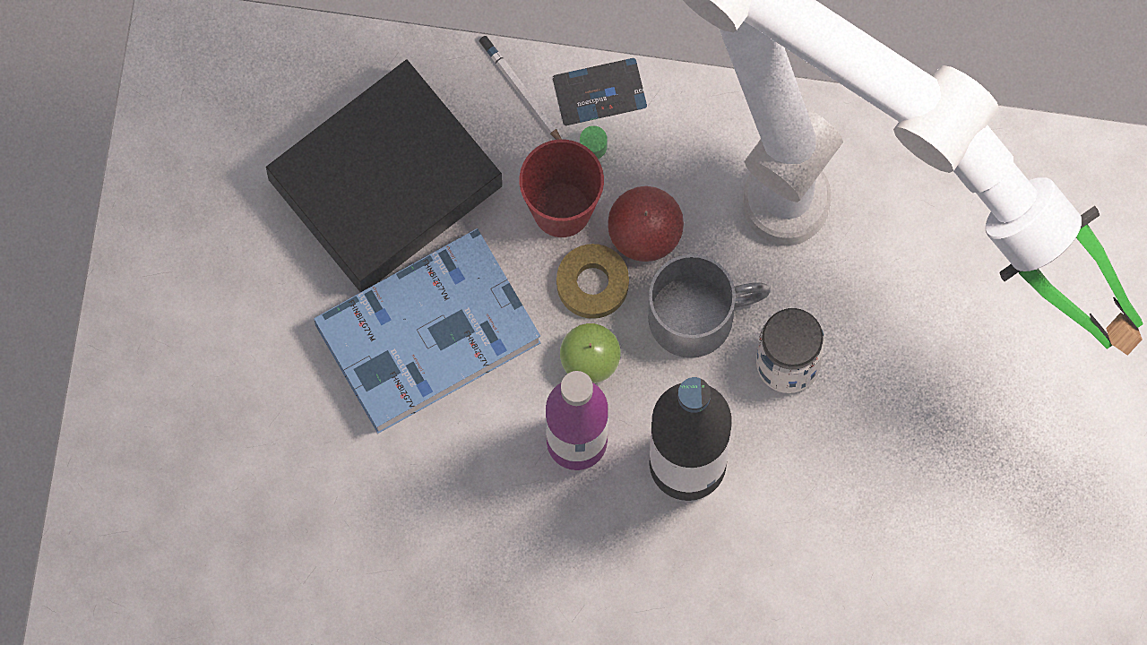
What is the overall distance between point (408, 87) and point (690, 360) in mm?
389

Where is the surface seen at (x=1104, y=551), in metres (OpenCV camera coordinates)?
(0.519, 0.224, 5.188)

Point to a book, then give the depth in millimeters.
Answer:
[427, 331], 5212 millimeters

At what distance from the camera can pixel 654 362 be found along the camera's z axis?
5.235m

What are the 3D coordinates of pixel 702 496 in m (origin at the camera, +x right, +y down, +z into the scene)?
(0.126, 0.171, 5.195)

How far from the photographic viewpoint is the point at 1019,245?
189.20 inches

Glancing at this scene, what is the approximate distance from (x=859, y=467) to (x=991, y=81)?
3.192ft

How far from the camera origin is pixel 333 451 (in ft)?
17.104

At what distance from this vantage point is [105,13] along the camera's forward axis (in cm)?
608.6

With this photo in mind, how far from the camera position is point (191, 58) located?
531.1 cm

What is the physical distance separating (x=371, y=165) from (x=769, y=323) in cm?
43.0

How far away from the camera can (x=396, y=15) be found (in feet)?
19.965

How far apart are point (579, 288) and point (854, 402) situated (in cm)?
29.3

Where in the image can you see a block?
(1124, 334)

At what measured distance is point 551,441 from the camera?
5140mm

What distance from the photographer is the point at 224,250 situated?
526.3 centimetres
